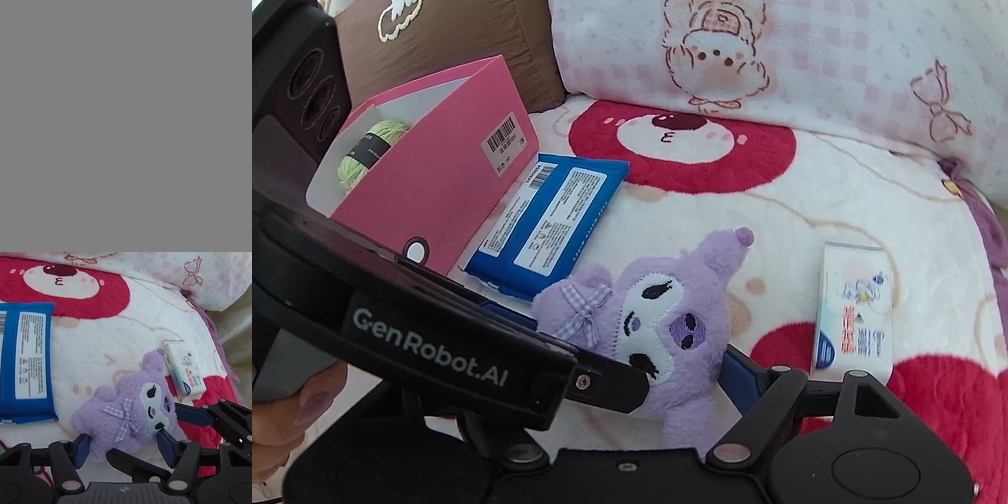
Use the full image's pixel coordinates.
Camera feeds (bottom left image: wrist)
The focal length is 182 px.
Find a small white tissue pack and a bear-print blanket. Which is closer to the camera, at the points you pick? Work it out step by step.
Small white tissue pack: pixel (185, 371), depth ≈ 22.9 cm
Bear-print blanket: pixel (98, 343), depth ≈ 20.5 cm
Compare the depths: 20.5 < 22.9
Closer: bear-print blanket
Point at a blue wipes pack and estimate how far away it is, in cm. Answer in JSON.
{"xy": [14, 362], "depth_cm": 14.1}
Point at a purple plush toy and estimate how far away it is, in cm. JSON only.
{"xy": [129, 410], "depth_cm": 14.1}
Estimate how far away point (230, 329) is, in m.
0.55
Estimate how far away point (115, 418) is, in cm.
13.6
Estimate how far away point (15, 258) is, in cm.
18.4
